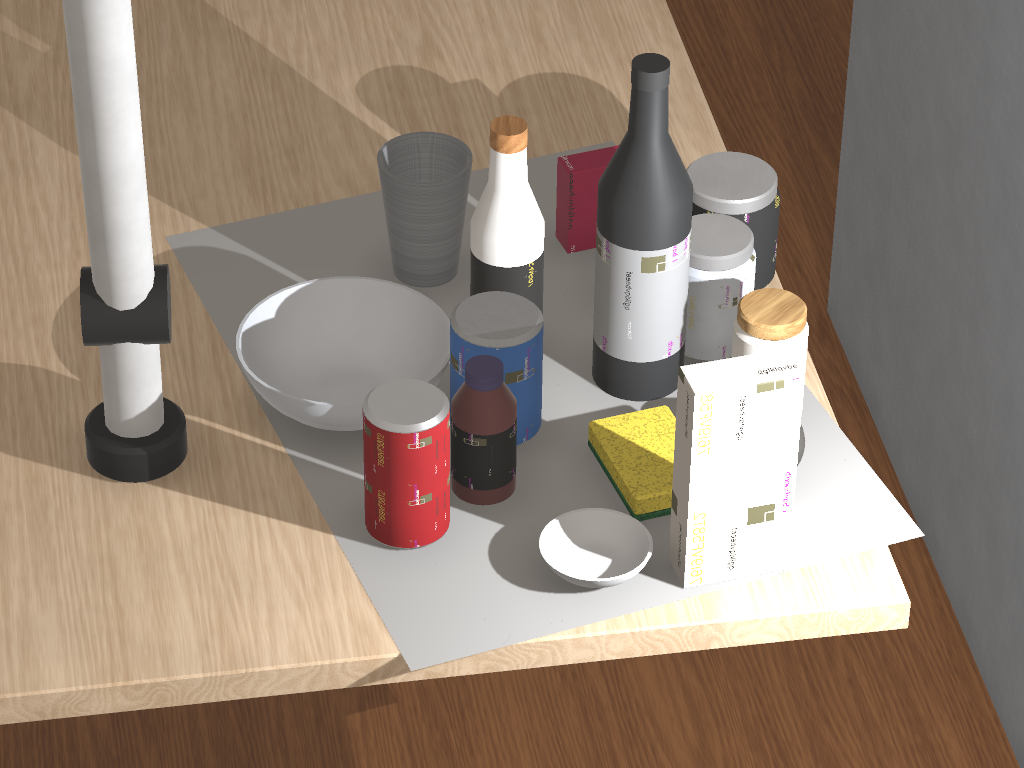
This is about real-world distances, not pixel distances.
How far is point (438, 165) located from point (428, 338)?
18.9 cm

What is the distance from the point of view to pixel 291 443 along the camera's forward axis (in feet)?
8.58

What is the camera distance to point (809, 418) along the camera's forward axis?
2.65 meters

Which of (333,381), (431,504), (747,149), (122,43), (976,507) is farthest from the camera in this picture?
(747,149)

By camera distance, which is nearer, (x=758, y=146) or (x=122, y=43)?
(x=122, y=43)

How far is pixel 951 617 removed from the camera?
11.817 feet

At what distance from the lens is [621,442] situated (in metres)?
2.58

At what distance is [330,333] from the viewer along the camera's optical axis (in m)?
2.70

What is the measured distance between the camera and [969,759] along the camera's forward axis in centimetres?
342.1

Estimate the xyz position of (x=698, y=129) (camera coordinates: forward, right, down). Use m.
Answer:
(2.997, 0.172, -0.235)

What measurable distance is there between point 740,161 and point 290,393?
439mm

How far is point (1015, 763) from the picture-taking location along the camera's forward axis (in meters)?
3.42

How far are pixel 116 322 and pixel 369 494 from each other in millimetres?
234

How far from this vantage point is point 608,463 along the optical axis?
2575 mm

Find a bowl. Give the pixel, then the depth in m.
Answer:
[596, 547], 2.510 m

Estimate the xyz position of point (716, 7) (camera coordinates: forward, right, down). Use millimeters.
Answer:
(4657, 293, -540)

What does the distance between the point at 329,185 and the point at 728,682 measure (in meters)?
0.88

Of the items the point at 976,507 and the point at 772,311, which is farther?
the point at 976,507
